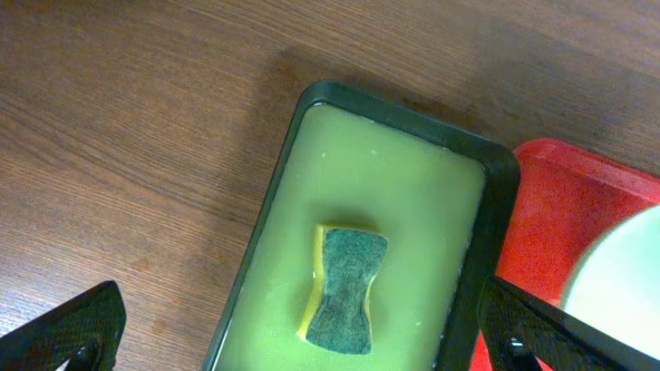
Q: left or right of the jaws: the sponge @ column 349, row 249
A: right
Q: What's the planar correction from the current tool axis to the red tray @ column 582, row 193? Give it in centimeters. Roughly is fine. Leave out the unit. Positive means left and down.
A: (-26, 9)
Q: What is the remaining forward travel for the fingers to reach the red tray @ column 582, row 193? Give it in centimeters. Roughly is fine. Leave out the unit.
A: 22
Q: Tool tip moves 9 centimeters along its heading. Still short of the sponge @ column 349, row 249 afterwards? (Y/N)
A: Y.
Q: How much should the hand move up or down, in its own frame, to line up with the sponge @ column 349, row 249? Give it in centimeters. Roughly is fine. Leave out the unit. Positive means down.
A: 10
